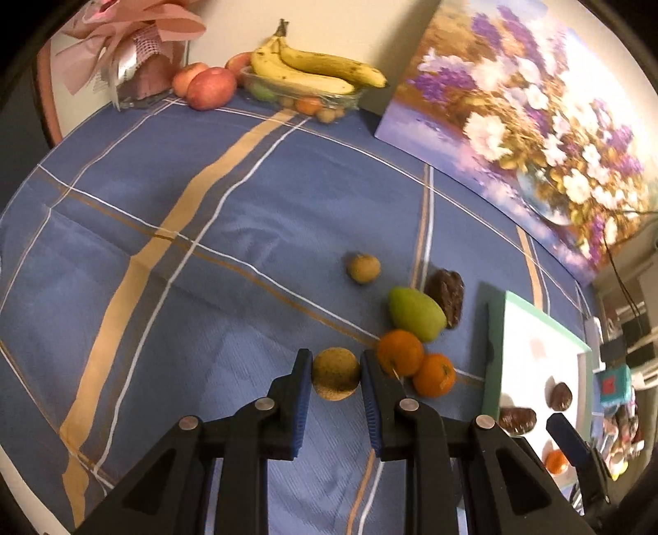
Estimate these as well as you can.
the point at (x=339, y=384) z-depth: 4.4 inches
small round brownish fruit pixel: (x=335, y=373)
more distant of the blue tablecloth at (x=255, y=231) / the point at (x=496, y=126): the point at (x=496, y=126)
